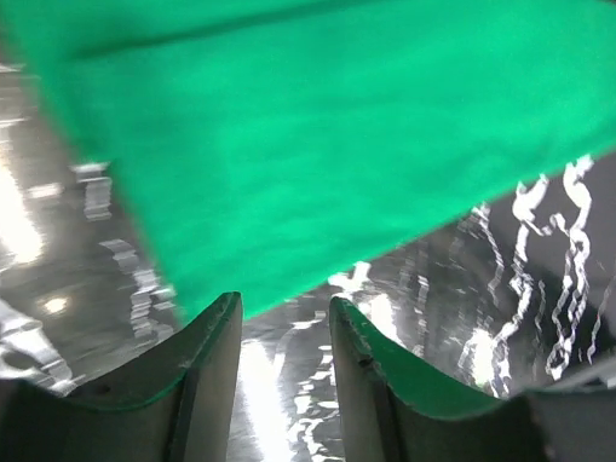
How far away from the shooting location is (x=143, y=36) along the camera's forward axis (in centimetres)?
17.3

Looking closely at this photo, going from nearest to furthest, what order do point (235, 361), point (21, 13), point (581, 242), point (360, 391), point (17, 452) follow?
point (17, 452) → point (360, 391) → point (235, 361) → point (21, 13) → point (581, 242)

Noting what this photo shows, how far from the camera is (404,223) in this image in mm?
259

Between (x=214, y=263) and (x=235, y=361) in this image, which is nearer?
(x=235, y=361)

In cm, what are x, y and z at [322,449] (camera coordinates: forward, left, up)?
(31.8, -1.0, -15.0)

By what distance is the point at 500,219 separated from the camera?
29.5 cm

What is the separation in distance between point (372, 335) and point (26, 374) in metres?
0.184

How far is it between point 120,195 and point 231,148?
5.1 cm

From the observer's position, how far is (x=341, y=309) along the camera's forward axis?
13.1 centimetres

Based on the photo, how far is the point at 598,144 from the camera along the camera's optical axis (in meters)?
0.294

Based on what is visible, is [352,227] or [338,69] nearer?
[338,69]

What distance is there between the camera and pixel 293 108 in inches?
8.09

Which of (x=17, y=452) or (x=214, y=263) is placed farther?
(x=214, y=263)

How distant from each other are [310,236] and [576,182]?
189 millimetres

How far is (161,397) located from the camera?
68 mm

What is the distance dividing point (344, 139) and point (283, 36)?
54mm

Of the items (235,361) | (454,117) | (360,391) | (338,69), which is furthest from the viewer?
(454,117)

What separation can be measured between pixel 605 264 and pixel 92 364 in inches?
14.16

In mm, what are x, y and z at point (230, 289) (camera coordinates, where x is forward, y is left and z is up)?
(232, 38, -29)

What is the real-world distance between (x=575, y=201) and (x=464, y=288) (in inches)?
3.74

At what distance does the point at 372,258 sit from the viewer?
0.266 meters

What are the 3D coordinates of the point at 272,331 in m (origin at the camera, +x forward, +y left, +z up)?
(0.259, 0.020, -0.056)

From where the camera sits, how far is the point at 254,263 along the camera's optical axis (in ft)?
0.761
